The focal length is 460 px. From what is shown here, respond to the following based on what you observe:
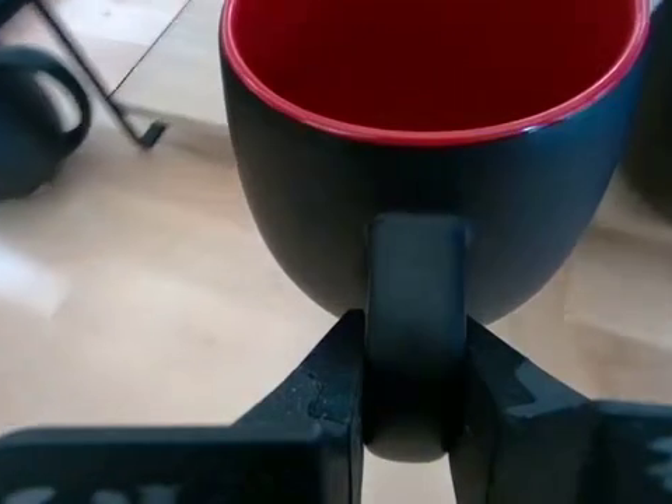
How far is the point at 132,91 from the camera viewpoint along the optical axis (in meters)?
0.309

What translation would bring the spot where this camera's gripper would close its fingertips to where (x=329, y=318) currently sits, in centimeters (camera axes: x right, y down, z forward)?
(-1.8, 1.9, 15.1)

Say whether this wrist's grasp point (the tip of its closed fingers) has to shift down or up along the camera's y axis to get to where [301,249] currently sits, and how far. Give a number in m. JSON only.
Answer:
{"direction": "up", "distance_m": 0.019}

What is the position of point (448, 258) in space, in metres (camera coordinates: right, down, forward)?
(0.021, 0.001, 0.085)

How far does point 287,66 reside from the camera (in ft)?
0.419

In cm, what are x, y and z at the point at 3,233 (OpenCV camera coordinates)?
(-23.1, -1.3, 32.2)

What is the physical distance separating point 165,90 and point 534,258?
0.279m

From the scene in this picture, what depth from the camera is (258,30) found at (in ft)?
0.380

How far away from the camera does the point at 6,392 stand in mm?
264

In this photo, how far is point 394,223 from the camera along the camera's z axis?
8.7 centimetres

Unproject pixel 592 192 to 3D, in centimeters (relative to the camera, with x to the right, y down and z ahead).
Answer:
(5.8, -1.3, 10.1)

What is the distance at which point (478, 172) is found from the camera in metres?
0.083

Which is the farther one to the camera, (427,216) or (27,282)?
(27,282)

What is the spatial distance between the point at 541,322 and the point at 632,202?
0.251ft

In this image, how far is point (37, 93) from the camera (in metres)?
0.301

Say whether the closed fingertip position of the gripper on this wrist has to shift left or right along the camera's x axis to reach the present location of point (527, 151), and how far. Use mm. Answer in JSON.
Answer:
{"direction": "right", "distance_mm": 20}

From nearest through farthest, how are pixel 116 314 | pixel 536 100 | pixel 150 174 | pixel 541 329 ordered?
pixel 536 100, pixel 541 329, pixel 116 314, pixel 150 174

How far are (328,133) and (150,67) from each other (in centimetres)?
28.7

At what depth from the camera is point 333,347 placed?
0.266 ft

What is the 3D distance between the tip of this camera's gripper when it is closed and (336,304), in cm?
1.8

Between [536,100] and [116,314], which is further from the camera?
[116,314]

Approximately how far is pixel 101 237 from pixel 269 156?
25.6cm

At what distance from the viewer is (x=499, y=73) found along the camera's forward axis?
13.2cm

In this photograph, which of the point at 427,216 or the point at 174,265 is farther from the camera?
the point at 174,265

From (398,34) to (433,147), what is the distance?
73 mm

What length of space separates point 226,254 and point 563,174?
23.2cm

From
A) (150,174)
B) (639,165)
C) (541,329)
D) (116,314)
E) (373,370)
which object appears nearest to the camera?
(373,370)
